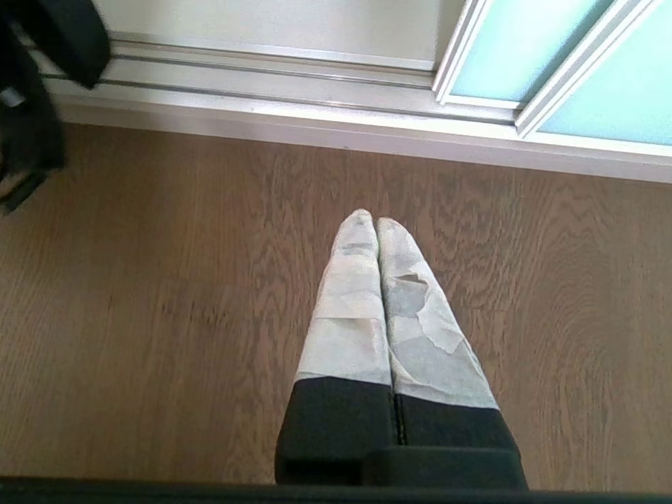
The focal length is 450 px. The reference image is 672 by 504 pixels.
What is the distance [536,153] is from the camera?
62.7 cm

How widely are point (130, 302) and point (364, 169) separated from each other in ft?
1.22

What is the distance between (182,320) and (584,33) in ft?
1.87

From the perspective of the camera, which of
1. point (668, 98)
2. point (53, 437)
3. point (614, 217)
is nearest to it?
point (668, 98)

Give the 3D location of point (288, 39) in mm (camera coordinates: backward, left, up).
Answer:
(-611, 65, 286)

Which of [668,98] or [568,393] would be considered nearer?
[668,98]

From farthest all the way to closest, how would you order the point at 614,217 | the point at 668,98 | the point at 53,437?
the point at 614,217 > the point at 53,437 > the point at 668,98

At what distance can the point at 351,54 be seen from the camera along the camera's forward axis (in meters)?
0.61

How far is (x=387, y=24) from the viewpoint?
616 millimetres

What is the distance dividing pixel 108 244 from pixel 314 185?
11.68 inches

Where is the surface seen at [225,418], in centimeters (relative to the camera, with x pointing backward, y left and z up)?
(-58.1, 14.3, -21.5)

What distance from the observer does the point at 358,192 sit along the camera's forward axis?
64.5 cm

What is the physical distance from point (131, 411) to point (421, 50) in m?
0.61

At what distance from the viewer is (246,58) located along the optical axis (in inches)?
24.00

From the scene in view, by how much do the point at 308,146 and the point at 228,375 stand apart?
33.6 centimetres

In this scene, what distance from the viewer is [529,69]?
1.694ft

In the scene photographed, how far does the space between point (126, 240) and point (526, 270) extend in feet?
1.82

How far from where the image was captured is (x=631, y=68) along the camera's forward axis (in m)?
0.44

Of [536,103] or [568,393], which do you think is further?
[568,393]

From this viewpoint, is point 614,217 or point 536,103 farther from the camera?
point 614,217

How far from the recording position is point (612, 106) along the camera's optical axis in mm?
508

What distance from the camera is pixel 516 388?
0.60 metres

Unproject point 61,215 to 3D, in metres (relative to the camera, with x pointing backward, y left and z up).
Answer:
(-0.625, 0.383, 0.051)
